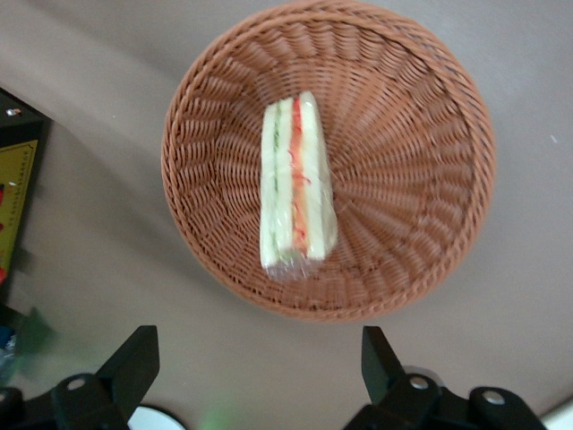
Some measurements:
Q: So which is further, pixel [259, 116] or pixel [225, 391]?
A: Pixel [225, 391]
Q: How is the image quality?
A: The image is a little soft and blurry, but the main things are still easy to make out.
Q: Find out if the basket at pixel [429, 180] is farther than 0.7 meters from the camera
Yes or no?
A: No
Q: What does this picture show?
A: A plastic-wrapped sandwich lies in a round brown woven basket on a pale grey surface, with black gripper fingers at the bottom and a black and yellow object at the left edge.
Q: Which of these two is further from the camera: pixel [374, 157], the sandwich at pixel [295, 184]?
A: Pixel [374, 157]
